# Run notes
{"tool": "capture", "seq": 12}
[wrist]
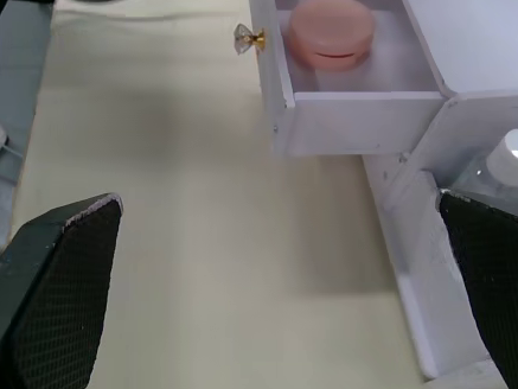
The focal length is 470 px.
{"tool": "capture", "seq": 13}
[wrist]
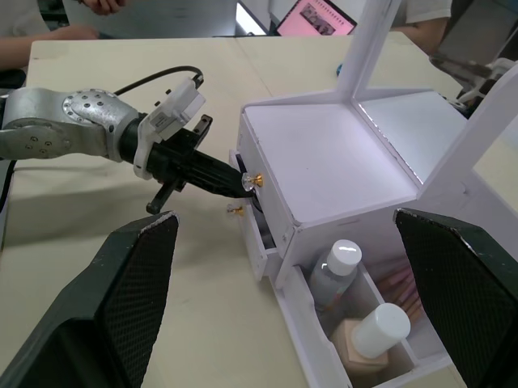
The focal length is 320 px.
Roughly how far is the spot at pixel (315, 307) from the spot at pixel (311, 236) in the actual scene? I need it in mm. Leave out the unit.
81
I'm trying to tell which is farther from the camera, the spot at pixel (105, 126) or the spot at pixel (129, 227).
spot at pixel (105, 126)
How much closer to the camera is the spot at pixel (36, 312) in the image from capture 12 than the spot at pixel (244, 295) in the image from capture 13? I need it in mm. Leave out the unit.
282
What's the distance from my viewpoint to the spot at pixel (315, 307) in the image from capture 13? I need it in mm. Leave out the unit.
297
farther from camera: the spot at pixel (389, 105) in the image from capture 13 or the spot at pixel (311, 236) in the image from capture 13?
spot at pixel (389, 105) in the image from capture 13
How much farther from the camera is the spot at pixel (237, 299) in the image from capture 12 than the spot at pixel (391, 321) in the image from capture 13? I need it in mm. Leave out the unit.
91
